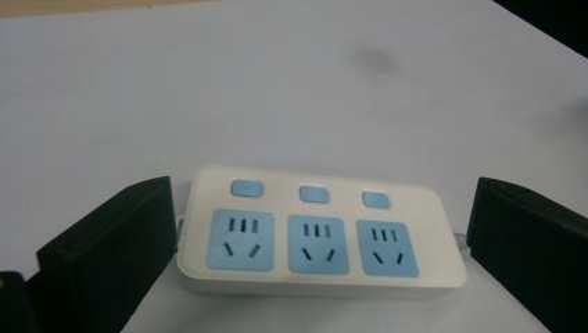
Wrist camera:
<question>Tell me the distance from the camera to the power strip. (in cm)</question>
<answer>17.4 cm</answer>
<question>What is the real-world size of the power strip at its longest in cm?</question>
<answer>16.5 cm</answer>
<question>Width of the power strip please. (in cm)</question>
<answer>7.4 cm</answer>
